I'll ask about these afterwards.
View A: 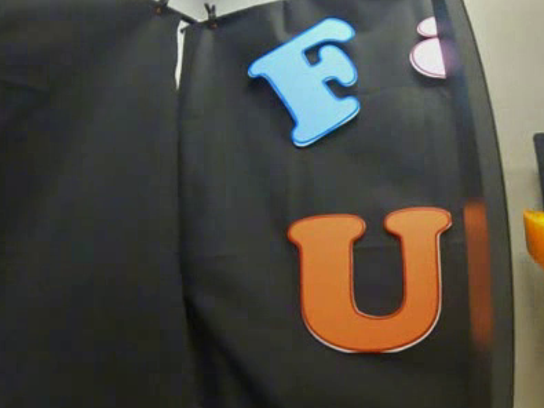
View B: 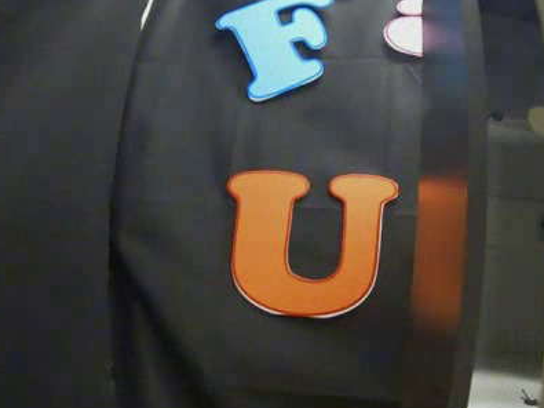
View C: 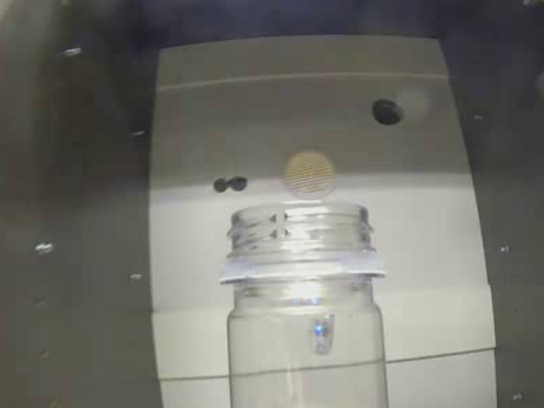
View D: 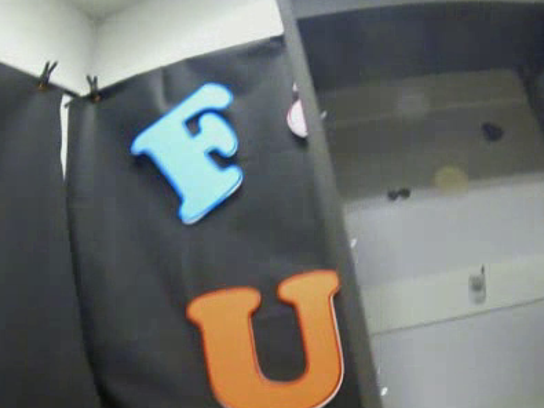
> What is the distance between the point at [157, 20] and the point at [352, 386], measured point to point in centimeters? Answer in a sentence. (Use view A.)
I get 100.7 cm.
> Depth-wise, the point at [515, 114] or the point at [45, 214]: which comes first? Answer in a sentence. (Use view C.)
Pretty sure it's the point at [45, 214].
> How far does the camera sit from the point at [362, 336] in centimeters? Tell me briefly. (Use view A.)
About 72.3 cm from the camera.
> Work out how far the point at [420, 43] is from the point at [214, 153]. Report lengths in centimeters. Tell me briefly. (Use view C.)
About 30.4 cm.
